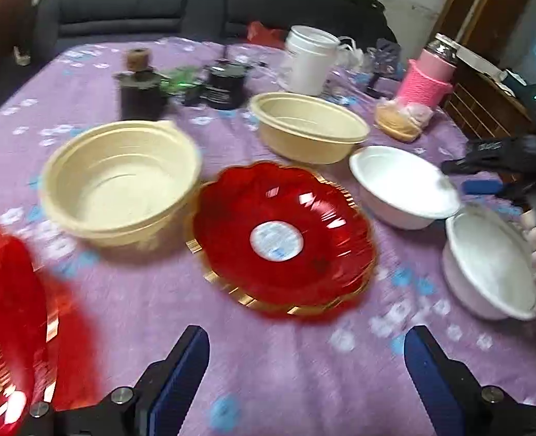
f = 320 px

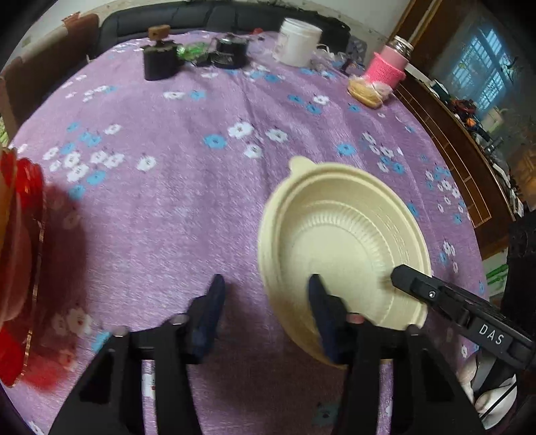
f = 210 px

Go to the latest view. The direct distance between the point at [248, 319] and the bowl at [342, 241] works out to 10 centimeters.
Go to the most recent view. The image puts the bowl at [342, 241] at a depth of 16 centimeters.
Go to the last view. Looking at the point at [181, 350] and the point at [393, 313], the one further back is the point at [393, 313].
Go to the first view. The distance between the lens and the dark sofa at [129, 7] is 108 centimeters.
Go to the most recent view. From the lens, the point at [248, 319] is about 13 centimeters away.
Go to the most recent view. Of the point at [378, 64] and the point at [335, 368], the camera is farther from the point at [378, 64].
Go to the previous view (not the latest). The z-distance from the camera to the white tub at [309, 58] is 46 centimeters.
